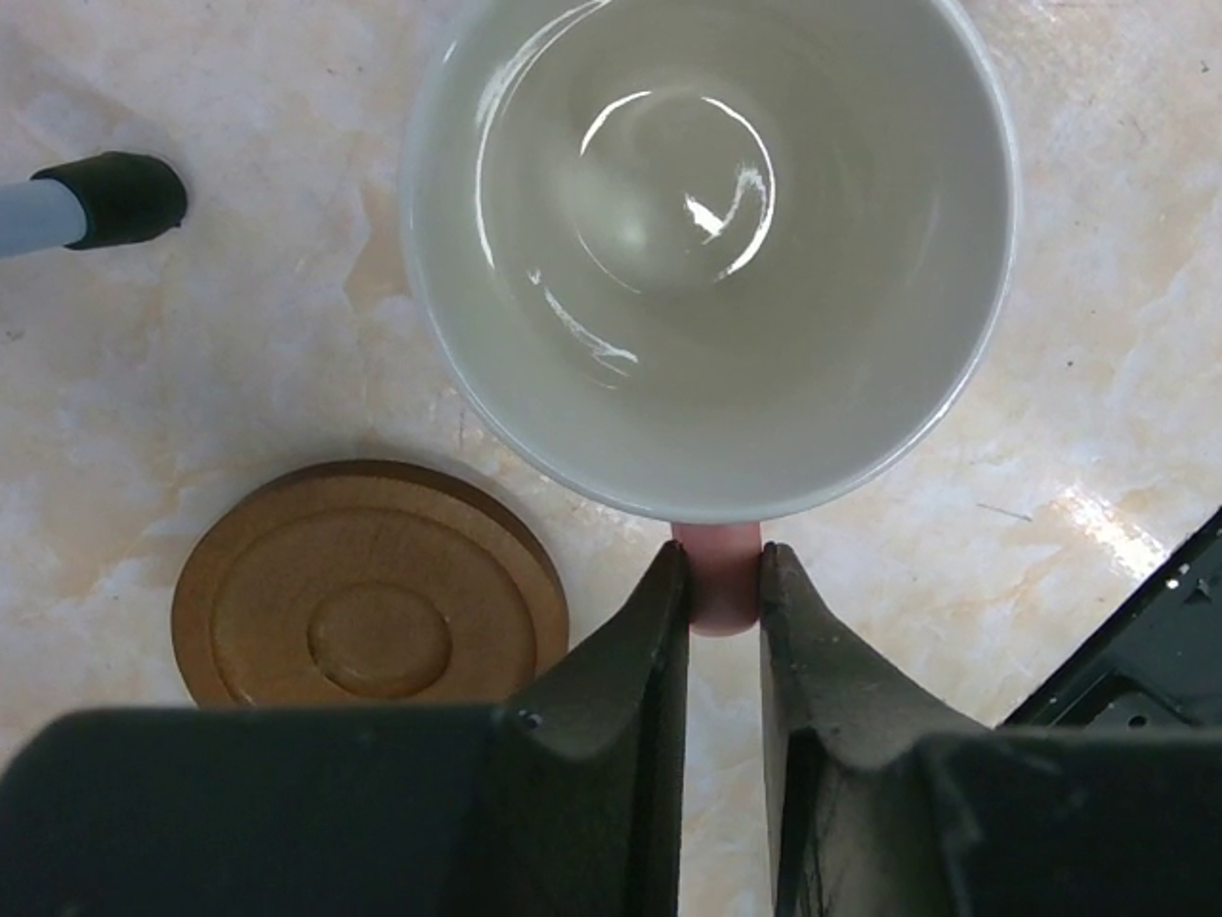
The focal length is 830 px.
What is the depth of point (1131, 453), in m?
0.26
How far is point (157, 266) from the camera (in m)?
0.20
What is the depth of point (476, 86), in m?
0.10
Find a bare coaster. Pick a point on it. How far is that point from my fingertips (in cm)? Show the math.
Where the fingertips would meet: pixel (727, 566), depth ≈ 14.9 cm
Bare coaster: pixel (369, 608), depth ≈ 23.6 cm
Forward = object depth − fingertip depth = 23.6 − 14.9 = 8.7 cm
Right of the fingertips ≈ -10.3 cm
Down from the fingertips ≈ 2.4 cm
Total distance = √(forward² + right² + down²) = √(8.7² + (-10.3)² + 2.4²) = 13.7 cm
